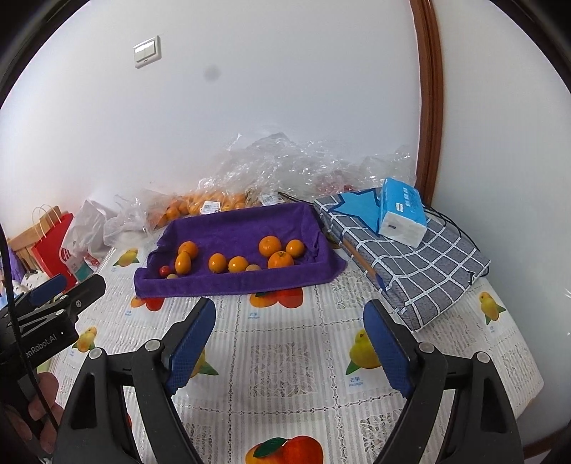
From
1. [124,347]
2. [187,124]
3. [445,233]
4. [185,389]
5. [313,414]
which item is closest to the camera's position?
[313,414]

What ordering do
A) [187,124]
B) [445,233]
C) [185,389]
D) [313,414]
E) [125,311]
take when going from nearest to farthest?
[313,414] → [185,389] → [125,311] → [445,233] → [187,124]

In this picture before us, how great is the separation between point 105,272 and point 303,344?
1.634ft

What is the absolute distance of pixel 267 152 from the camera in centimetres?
55.7

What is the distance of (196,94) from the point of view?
1.496ft

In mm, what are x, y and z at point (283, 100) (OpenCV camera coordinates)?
(-15, -375, 494)

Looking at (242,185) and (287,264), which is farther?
(242,185)

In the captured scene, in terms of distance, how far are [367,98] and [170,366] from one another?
0.673 meters

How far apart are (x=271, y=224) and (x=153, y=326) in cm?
32.1

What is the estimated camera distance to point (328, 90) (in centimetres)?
47.9

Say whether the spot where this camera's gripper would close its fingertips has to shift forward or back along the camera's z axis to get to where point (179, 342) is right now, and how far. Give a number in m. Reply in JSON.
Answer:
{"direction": "back", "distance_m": 0.054}

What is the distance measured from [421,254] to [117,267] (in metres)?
0.669

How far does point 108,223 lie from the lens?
1.241 feet

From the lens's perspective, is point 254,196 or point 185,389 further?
point 254,196

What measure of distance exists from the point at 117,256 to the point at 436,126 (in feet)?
3.159

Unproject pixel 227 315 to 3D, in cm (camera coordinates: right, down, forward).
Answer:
(-9.5, 11.1, 31.4)

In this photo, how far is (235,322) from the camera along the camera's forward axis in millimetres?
302

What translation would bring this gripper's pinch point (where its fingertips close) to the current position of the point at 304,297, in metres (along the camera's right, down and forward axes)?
(0.022, 0.048, 0.203)

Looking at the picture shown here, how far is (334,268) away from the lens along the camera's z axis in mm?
362

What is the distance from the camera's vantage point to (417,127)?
1.742 ft

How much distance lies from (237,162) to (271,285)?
0.384 metres

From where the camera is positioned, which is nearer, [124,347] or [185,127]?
[124,347]

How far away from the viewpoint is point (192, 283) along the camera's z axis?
1.083 ft

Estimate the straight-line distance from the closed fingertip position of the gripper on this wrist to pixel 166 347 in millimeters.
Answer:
77

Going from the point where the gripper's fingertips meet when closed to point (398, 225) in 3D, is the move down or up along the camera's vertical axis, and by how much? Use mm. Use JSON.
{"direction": "up", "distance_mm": 69}

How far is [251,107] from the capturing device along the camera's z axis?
0.498 meters

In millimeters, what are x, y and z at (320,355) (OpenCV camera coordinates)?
(40, 144, 252)
